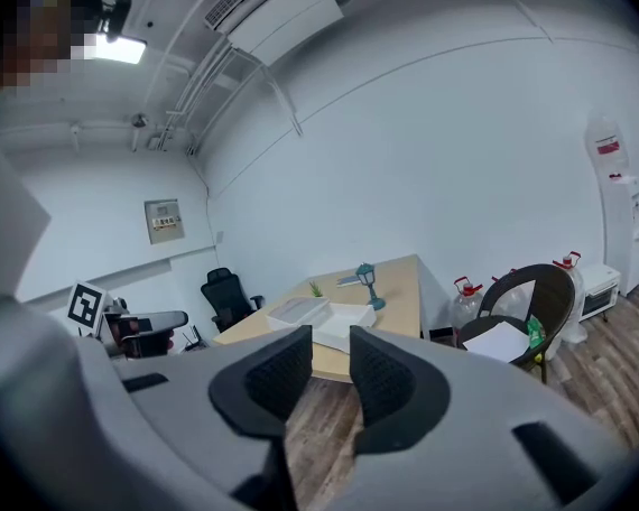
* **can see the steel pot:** Nope.
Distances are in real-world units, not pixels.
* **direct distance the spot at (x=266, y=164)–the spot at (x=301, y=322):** 1.641 meters.
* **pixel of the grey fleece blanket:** Not in the image.
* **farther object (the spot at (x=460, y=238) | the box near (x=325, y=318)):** The spot at (x=460, y=238).
